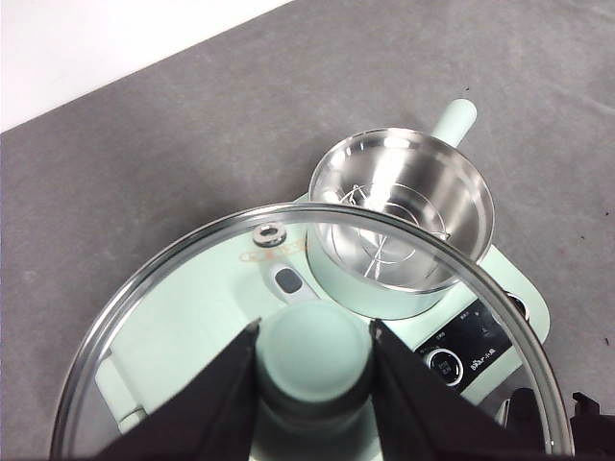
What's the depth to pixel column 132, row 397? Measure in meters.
0.347 meters

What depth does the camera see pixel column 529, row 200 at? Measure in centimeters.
54.6 centimeters

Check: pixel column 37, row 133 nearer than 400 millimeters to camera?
No

